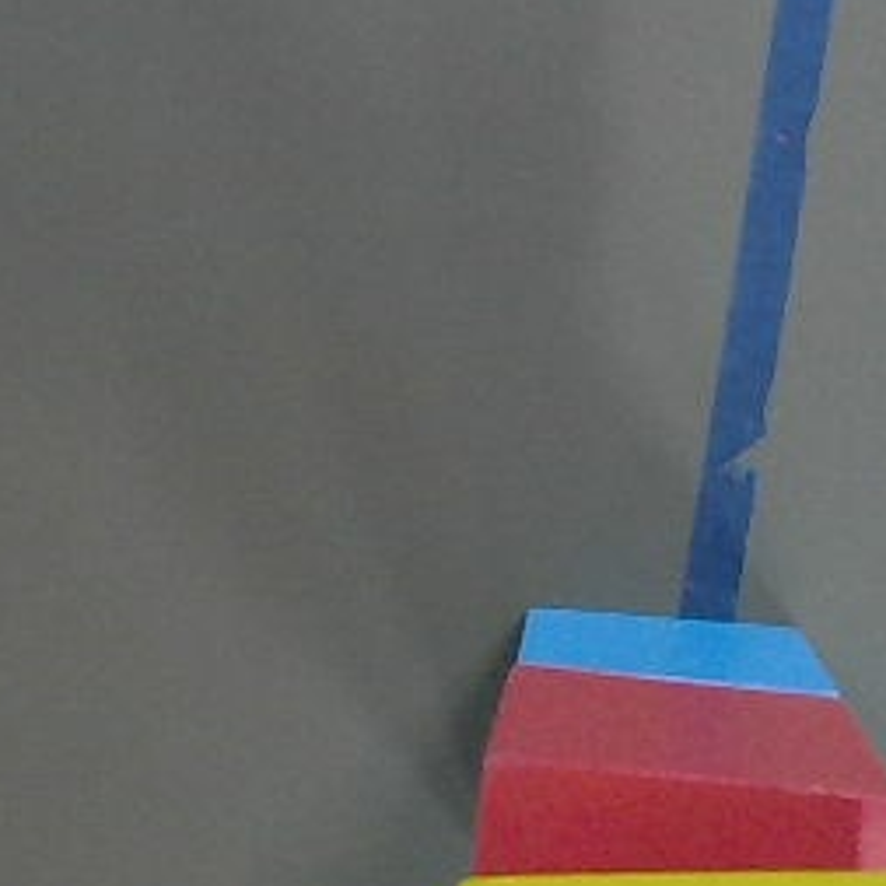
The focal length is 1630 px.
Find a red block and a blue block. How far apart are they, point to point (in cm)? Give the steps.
Red block: at (618, 775), depth ≈ 19.3 cm
Blue block: at (632, 646), depth ≈ 26.0 cm
Difference in the image plane ≈ 0.4 cm
Depth difference = 26.0 − 19.3 = 6.7 cm
Total distance = √(difference in the image plane² + depth difference²) = √(0.4² + 6.7²) = 6.7 cm
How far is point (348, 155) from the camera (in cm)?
28.5
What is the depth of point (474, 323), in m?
0.285
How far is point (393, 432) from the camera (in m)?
0.286
